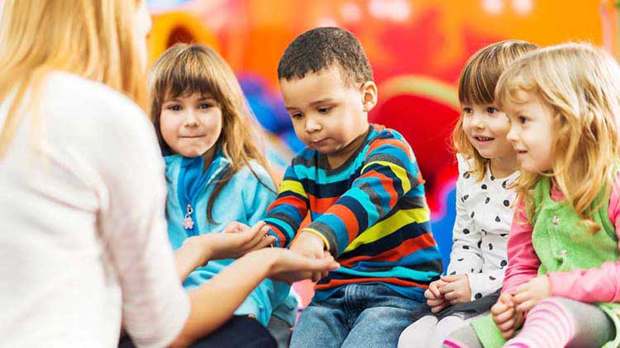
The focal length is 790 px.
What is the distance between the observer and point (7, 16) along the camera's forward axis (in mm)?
1069

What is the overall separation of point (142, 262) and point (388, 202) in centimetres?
69

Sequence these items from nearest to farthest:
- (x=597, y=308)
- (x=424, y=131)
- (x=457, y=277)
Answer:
(x=597, y=308) → (x=457, y=277) → (x=424, y=131)

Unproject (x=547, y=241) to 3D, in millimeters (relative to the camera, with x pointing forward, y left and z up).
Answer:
(1365, -410, -117)

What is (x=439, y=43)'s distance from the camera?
2.21m

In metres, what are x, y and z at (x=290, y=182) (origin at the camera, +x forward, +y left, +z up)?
(1.76, 0.04, -0.02)

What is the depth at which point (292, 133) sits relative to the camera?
7.89ft

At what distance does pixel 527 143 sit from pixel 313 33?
2.00 ft

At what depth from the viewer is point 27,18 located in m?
1.04

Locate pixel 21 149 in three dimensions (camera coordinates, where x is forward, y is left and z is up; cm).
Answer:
(92, 33, 3)

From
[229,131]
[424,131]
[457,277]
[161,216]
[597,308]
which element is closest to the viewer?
[161,216]

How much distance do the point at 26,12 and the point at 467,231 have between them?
101cm

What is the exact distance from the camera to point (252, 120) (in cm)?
195

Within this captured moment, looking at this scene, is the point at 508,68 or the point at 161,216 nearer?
the point at 161,216

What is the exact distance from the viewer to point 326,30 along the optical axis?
1753 millimetres

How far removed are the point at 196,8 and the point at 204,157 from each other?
2.52 feet

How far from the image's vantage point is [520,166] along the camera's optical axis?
1.61 m

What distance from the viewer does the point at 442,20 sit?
86.8 inches

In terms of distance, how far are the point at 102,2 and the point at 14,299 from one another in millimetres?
395

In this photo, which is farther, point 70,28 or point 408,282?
point 408,282

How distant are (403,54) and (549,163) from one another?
984 millimetres

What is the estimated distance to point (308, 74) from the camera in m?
1.66

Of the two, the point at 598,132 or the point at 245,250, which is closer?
the point at 598,132
